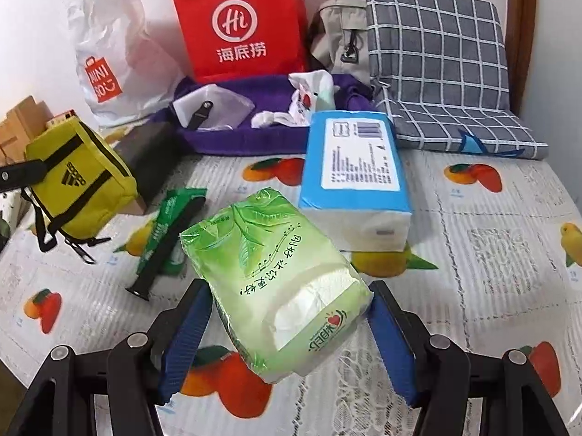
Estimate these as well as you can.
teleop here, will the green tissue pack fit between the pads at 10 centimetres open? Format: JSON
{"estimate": true}

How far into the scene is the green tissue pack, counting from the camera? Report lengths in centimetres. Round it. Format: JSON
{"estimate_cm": 11}

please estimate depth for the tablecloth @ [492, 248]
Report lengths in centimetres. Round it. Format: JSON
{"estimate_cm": 23}

